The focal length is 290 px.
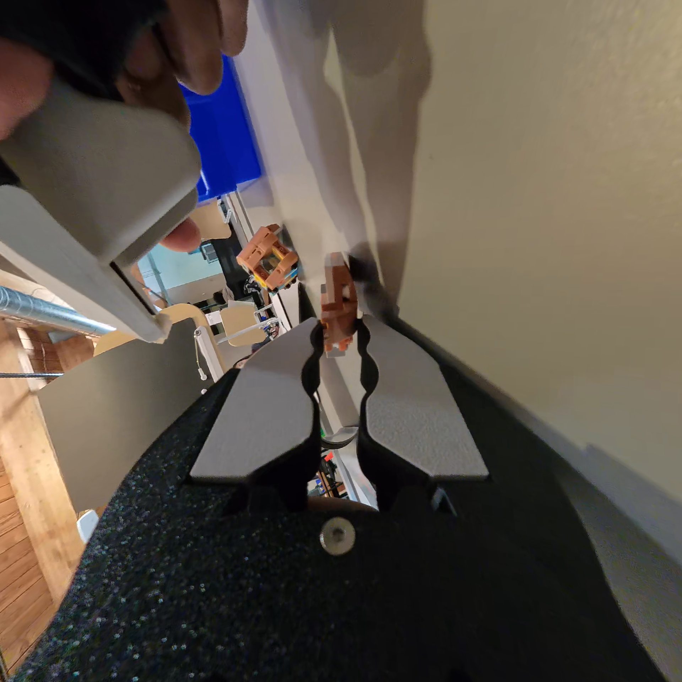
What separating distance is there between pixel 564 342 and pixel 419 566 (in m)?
0.050

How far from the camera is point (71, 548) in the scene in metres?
2.708

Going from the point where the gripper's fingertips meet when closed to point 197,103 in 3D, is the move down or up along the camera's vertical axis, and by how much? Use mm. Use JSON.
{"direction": "up", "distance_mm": 171}

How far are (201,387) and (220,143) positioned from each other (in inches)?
17.85

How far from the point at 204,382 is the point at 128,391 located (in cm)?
15.8

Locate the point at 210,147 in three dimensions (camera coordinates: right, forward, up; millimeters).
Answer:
(-105, 231, 156)

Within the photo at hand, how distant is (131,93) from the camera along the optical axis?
0.324 ft

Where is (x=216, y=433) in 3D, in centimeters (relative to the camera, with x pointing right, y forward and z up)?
(-3.2, 7.3, -2.3)

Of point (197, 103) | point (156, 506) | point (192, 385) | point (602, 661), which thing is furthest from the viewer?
point (192, 385)

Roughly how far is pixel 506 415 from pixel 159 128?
0.132 metres

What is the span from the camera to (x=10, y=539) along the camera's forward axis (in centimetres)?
249.5

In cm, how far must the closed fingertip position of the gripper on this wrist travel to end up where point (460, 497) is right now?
9.8

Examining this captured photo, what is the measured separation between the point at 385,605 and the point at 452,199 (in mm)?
83

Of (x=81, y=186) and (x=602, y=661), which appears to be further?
(x=81, y=186)

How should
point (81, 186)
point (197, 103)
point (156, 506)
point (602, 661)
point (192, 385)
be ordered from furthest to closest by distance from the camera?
1. point (192, 385)
2. point (197, 103)
3. point (81, 186)
4. point (156, 506)
5. point (602, 661)

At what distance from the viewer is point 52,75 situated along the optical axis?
0.241 feet

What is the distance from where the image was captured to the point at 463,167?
0.214 ft

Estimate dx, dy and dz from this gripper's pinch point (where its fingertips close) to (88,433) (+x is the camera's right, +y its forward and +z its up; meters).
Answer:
(-0.531, 0.458, -0.204)

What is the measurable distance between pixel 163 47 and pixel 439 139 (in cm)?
10.4

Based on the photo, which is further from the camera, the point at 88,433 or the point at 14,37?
the point at 88,433

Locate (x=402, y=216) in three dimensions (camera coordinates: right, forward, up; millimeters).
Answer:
(20, 93, 40)

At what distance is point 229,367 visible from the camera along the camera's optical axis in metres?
2.316

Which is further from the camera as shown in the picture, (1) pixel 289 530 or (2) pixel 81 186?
(2) pixel 81 186

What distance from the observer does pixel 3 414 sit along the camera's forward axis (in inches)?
106.82

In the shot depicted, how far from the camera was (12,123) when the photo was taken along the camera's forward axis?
0.064 meters

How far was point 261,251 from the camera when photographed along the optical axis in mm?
251

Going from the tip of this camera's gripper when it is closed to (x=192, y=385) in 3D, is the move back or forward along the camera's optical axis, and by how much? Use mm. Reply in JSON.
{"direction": "forward", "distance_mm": 422}
